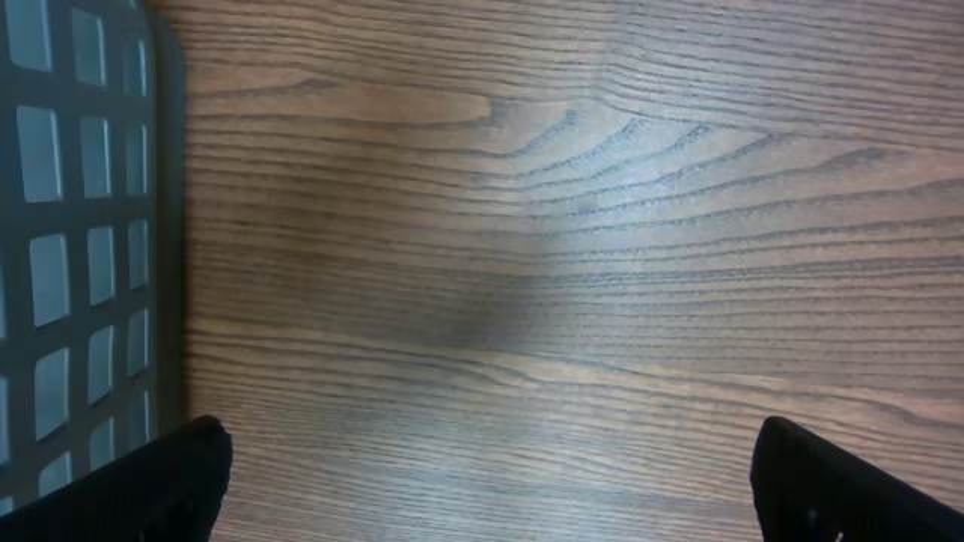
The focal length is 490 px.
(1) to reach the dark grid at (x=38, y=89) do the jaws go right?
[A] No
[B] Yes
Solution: A
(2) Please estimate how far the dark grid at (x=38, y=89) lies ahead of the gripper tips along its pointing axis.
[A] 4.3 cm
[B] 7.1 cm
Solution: B
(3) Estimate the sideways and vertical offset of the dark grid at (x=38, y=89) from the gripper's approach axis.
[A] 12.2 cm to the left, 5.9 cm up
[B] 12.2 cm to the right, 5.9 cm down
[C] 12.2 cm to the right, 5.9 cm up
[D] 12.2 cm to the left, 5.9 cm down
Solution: A
